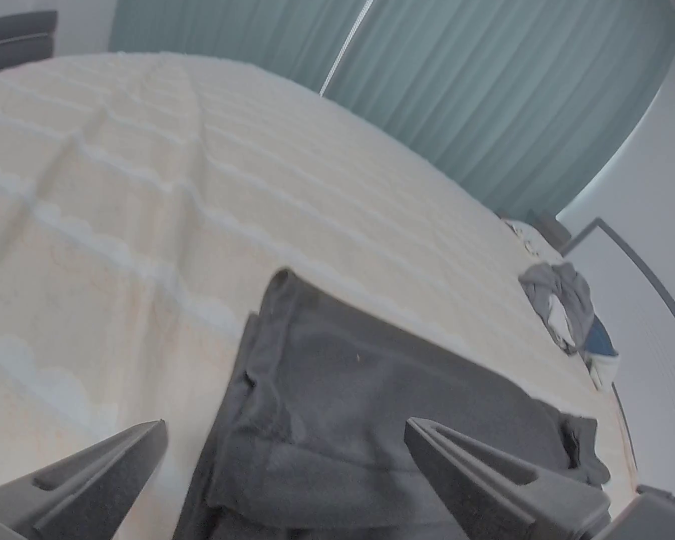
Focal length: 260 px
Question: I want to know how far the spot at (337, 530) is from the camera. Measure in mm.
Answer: roughly 69 mm

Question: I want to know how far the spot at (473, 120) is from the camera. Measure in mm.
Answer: roughly 1346 mm

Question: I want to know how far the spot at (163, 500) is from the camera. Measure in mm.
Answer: roughly 57 mm

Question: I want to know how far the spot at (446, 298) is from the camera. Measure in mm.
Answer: roughly 280 mm

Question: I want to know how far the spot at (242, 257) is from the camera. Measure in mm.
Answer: roughly 159 mm

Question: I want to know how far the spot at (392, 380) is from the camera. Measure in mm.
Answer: roughly 140 mm

